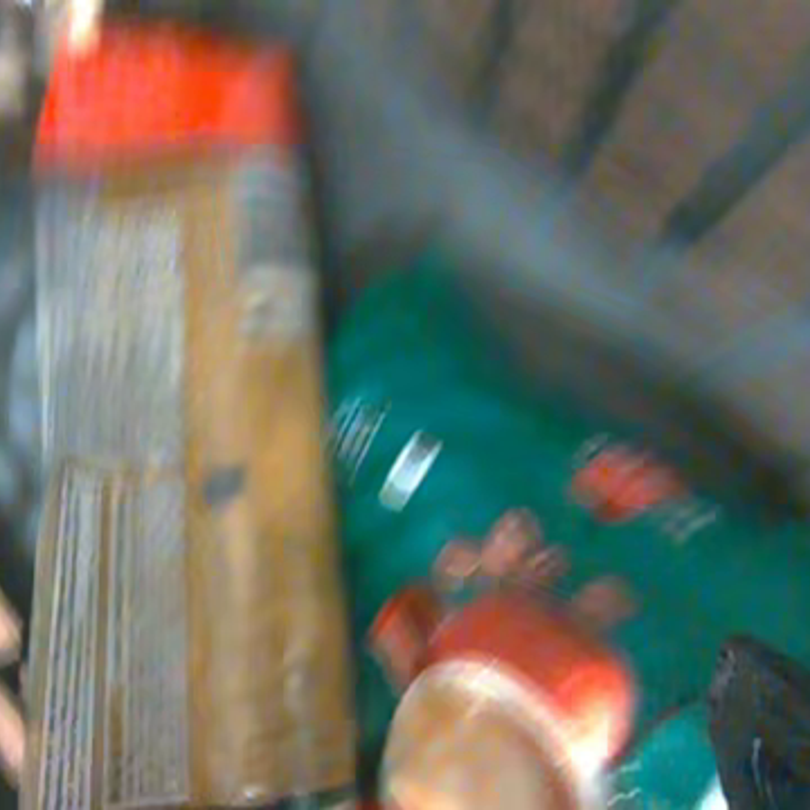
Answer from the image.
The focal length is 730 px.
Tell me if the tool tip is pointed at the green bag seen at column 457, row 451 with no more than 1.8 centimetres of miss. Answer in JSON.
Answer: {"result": false}
